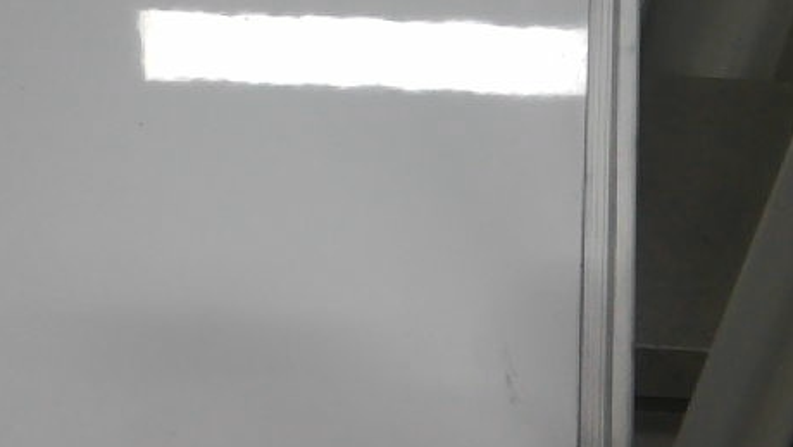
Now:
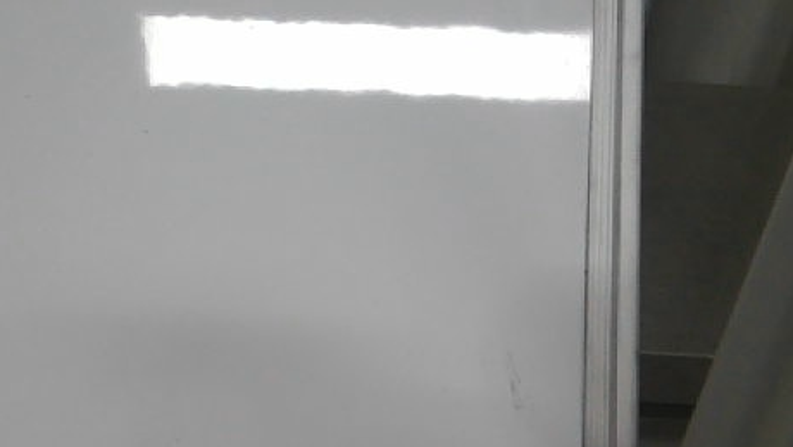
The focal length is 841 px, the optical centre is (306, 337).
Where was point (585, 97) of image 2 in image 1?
[581, 90]
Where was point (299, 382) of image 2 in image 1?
[295, 377]
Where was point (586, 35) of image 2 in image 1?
[583, 28]
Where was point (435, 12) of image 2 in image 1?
[431, 7]
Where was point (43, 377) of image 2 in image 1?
[40, 373]
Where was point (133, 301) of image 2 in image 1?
[129, 297]
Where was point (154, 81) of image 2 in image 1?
[149, 76]
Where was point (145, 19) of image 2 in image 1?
[140, 13]
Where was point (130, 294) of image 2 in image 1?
[126, 290]
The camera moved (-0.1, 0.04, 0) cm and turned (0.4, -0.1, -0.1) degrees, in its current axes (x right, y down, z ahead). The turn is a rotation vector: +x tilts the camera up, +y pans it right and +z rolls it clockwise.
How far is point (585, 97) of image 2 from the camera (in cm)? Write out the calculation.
Same point in image 1: (581, 90)
Lens distortion: small
With the camera's turn undone = (581, 90) rotated by (-0.4, 0.1, 0.1) degrees = (582, 97)
Disparity in x = 582 - 585 = -3 px, too small to triangulate
Estimated depth ≈ 33.3 cm
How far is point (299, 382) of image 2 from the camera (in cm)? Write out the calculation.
Same point in image 1: (295, 377)
Lens distortion: small
With the camera's turn undone = (295, 377) rotated by (-0.4, 0.1, 0.1) degrees = (296, 383)
Disparity in x = 296 - 299 = -3 px, too small to triangulate
Estimated depth ≈ 32.2 cm
